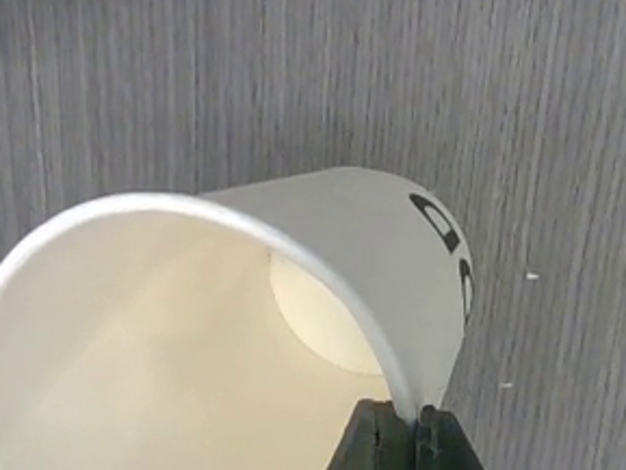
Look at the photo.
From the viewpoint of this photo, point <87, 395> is 18.0cm away.
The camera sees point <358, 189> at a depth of 19.6cm.
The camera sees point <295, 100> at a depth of 24.7cm.
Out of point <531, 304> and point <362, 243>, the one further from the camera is point <531, 304>.
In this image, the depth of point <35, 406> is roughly 17.2cm.
